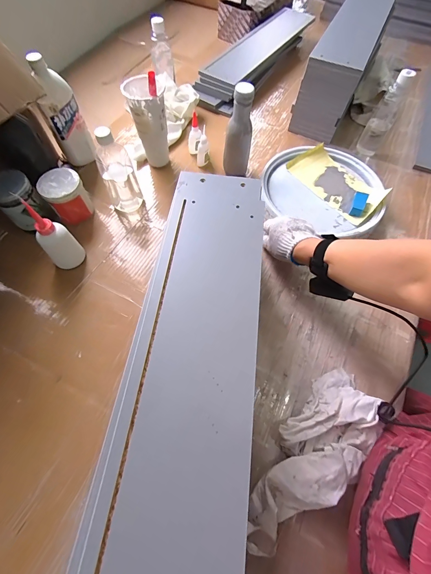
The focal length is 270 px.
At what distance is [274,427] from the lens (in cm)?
43.9

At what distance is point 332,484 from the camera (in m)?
0.358

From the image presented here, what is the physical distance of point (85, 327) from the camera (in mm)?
514

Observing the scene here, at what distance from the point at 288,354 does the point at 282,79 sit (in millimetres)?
1156

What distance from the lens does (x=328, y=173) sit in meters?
0.692

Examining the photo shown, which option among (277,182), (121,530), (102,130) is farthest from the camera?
(277,182)

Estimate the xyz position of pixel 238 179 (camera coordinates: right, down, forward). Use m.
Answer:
(0.036, -0.170, 0.424)

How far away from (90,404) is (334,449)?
0.386 m

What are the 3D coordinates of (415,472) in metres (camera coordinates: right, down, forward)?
(0.229, 0.212, 0.307)

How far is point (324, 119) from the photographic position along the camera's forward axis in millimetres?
752

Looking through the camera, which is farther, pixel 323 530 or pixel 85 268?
pixel 85 268

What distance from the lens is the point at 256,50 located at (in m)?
1.033

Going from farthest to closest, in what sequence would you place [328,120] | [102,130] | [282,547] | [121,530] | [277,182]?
[328,120] > [277,182] > [102,130] > [282,547] > [121,530]

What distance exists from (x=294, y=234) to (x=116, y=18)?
159.6 centimetres

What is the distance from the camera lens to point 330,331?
51.9 cm

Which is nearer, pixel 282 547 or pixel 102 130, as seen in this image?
pixel 282 547

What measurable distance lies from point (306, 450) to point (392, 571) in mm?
143

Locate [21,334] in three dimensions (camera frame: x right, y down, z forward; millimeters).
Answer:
(-371, 91, 513)

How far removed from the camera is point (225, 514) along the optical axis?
37.9cm

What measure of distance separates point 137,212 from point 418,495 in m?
0.672

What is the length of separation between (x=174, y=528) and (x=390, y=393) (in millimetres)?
401

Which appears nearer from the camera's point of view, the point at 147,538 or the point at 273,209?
the point at 147,538

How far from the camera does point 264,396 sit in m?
0.460
